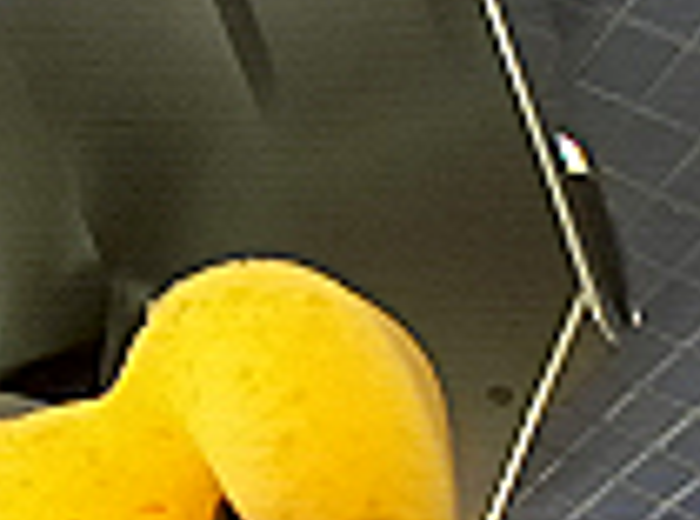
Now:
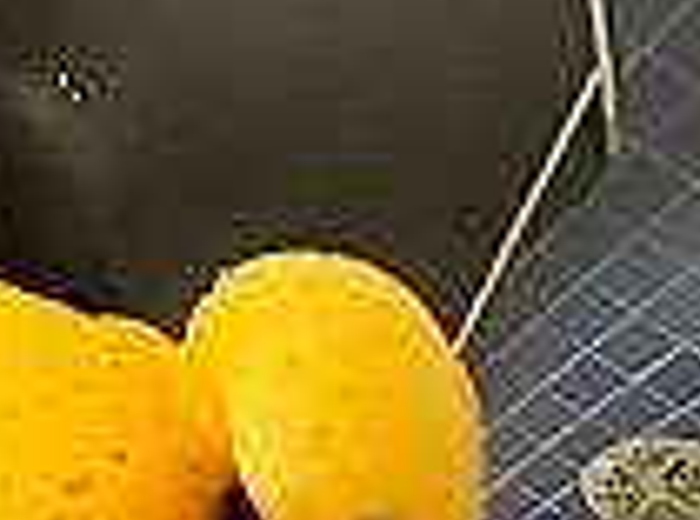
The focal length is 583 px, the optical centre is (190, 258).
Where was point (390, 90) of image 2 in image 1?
[421, 301]
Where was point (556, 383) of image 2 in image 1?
[667, 444]
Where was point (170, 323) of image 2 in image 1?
hidden
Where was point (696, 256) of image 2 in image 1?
out of view
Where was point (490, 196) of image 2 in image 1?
[511, 378]
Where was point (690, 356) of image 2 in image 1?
out of view
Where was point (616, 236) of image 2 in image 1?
out of view
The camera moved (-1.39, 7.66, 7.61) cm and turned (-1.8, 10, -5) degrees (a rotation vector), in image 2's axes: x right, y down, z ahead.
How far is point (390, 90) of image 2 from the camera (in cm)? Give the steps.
In image 1: (421, 301)
Lens distortion: small
Corrected for the turn = (421, 301) rotated by (1.8, -10, 5) degrees = (306, 296)
Shift in y = 296 - 90 = 206 px
Pixels from centre = 296 - 258 = 38 px
Depth = (focal length · move down - pixels from centre · move ahead) / shift = (583 · 7.66 - 38 · 7.61) / 206 = (4465.78 - 289.18) / 206 = 4176.6 / 206 = 20.3 cm
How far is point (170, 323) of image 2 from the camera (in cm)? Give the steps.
In image 1: hidden, so can't triangulate
Estimated depth ≈ 25.5 cm
